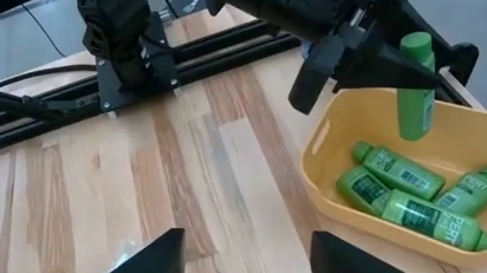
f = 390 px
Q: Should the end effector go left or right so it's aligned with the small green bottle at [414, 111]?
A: right
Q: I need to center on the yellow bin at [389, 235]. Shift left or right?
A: right
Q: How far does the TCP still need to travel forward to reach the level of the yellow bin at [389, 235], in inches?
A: 9.6
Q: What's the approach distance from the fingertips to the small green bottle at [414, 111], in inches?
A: 9.8
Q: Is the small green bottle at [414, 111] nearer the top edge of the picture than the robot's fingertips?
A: yes
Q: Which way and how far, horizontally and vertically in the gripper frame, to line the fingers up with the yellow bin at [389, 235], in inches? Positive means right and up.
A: [6.5, -5.1]
